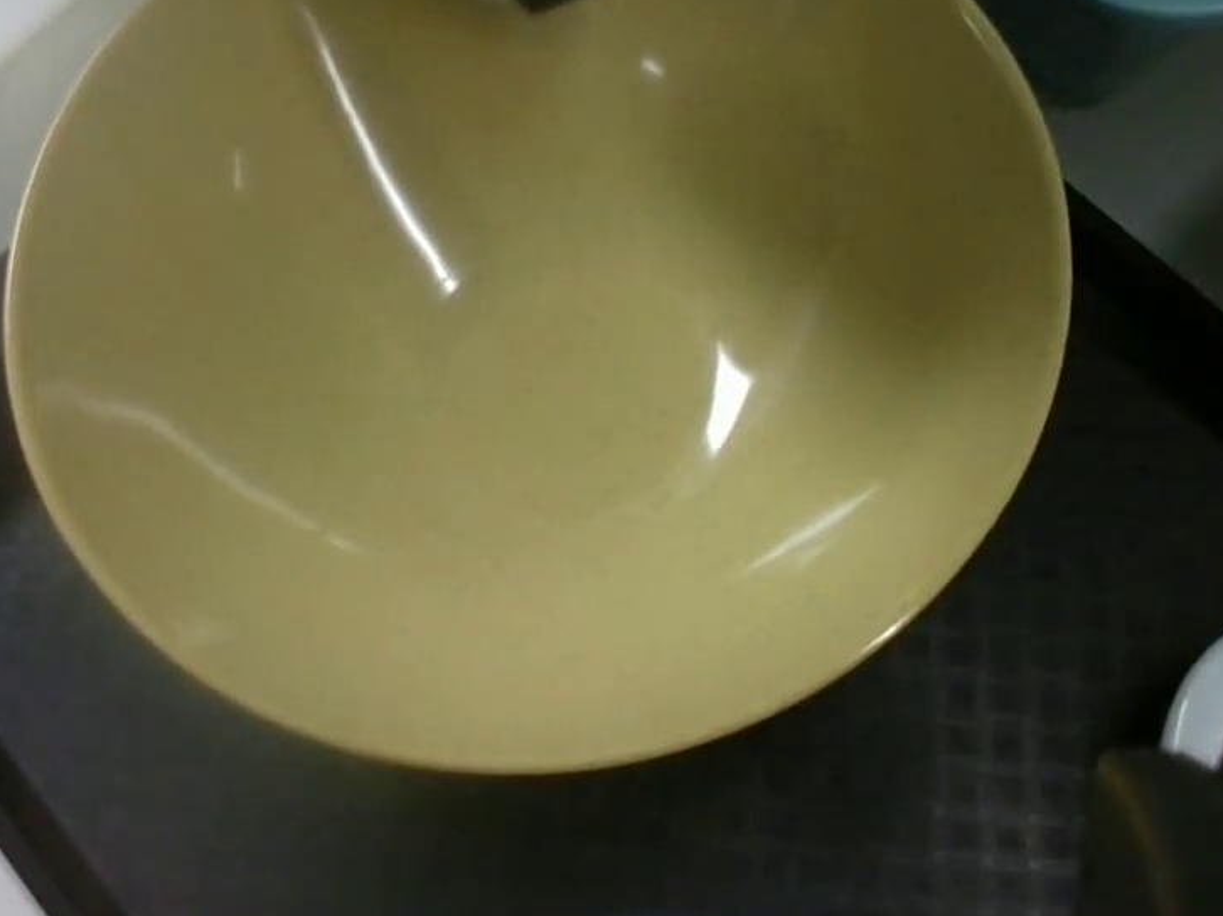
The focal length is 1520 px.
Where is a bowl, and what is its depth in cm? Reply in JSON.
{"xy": [541, 314], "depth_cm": 38.2}
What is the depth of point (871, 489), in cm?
33.3
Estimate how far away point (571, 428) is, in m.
0.374
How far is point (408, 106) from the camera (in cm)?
35.7
